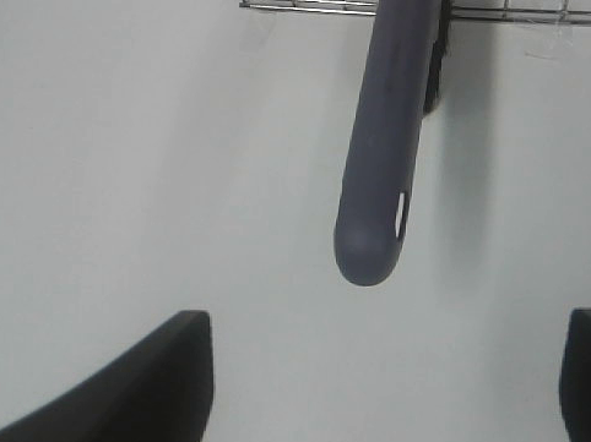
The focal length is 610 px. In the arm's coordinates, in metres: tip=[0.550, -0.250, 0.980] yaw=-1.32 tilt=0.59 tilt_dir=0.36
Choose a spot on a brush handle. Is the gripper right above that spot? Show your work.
Brush handle: at (385, 130)
Going straight down, the gripper lands at: (407, 341)
Offset right in the image: about -0.006 m
Offset up in the image: about 0.086 m
Image right, in the arm's axes = (cos(yaw), sin(yaw)) = (cos(-1.32), sin(-1.32)) = (0.248, -0.969)
Image up, in the arm's axes = (-sin(yaw), cos(yaw)) = (0.969, 0.248)
Move = offset right * image right + offset up * image up = -0.006 * (0.248, -0.969) + 0.086 * (0.969, 0.248) = (0.082, 0.027) m
New position = tip + move = (0.550, -0.250) + (0.082, 0.027) = (0.632, -0.223) m
Length of the move = sqrt(0.082^2 + 0.027^2) = 0.086 m
Lined up (within 0.02 m)? 0.086 >= 0.02, so no
